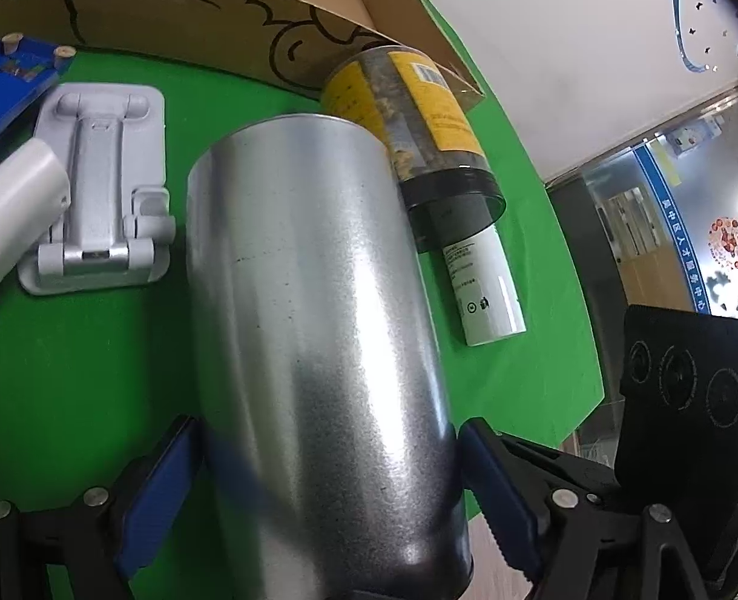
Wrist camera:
**Question:** Can you tell me which is farther away, the point at (269, 531) or the point at (344, 137)?
**Answer:** point at (344, 137)

**Question:** Can you tell me which is farther away, the point at (117, 257) or the point at (372, 146)?
**Answer:** point at (372, 146)

**Question:** Can you tell how far the point at (496, 476) is from the camera in centimetres? Number only.
**Answer:** 9.3

**Question:** Please estimate how far the point at (372, 146) lies from the point at (238, 315). Measure in centimetres. Number only.
**Answer:** 7.9

**Question:** What is the depth value of the point at (282, 270) in centimetres? Number only.
**Answer:** 10.2

**Question:** If I'm looking through this camera, how far away is the point at (238, 315) in centimetres? Number only.
**Answer:** 10.0

